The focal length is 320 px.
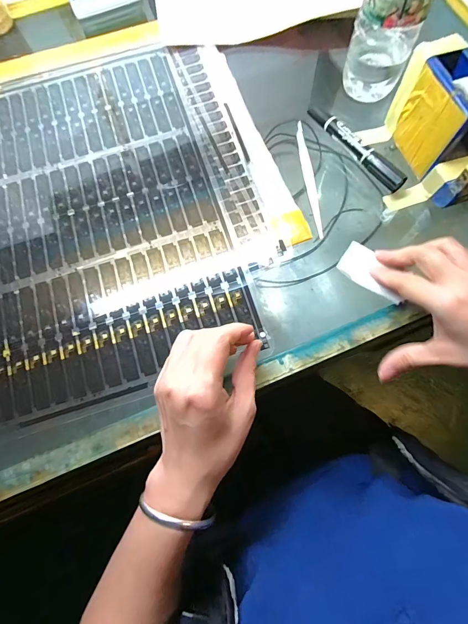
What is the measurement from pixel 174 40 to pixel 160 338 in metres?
0.395

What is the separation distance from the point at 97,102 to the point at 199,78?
13.0cm

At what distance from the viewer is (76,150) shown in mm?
373

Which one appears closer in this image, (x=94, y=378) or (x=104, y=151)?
(x=94, y=378)

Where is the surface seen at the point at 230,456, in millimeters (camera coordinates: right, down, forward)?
(-2, 105, 231)

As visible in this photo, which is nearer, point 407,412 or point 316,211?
point 316,211

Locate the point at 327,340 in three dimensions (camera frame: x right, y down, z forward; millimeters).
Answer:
(89, 27, 303)

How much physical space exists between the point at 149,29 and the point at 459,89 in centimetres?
38.3

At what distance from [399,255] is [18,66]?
1.786 ft

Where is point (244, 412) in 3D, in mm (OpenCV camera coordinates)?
(8, 75, 238)

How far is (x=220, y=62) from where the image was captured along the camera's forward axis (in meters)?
0.407

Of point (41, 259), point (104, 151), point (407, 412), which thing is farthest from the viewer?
point (407, 412)

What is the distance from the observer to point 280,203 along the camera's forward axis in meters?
0.338

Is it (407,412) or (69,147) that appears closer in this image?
(69,147)

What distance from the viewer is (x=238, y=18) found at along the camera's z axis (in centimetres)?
42.0

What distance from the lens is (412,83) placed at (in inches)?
12.28

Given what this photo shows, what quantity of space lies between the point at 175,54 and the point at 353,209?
1.126 ft

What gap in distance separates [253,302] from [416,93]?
0.259 meters

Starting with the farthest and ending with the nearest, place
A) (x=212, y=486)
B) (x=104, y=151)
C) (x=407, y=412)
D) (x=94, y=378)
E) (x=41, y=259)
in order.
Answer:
1. (x=407, y=412)
2. (x=104, y=151)
3. (x=41, y=259)
4. (x=94, y=378)
5. (x=212, y=486)

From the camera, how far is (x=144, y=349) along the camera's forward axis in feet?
0.978

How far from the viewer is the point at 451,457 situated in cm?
103.8

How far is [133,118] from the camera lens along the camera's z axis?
38.3 centimetres

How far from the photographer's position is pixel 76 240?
1.098 feet
